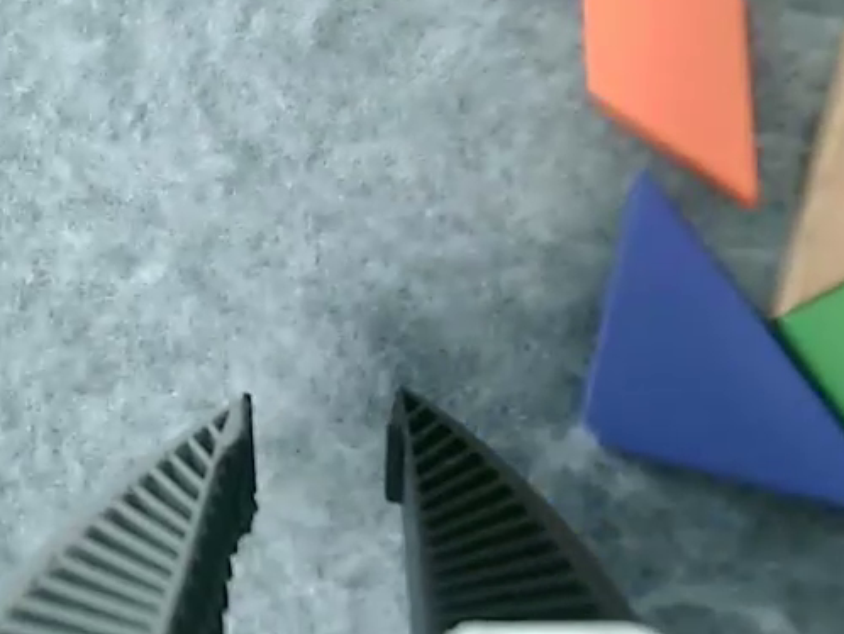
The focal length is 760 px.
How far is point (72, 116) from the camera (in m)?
0.183
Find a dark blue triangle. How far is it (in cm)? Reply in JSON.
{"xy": [705, 370], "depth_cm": 12.1}
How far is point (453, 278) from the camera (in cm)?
14.5
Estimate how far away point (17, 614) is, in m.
0.086
